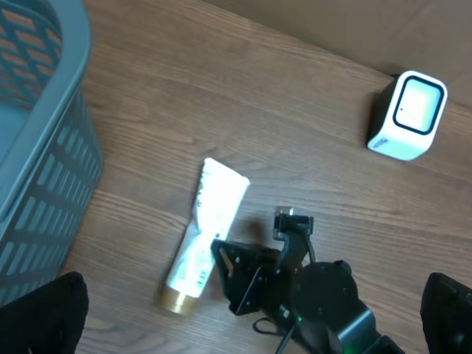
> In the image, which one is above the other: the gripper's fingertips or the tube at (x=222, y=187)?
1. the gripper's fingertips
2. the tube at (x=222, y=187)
2
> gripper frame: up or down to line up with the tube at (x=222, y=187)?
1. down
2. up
1
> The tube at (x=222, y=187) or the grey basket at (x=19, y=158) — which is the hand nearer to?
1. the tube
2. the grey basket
2
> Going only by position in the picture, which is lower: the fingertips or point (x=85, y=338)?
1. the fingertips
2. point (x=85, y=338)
2
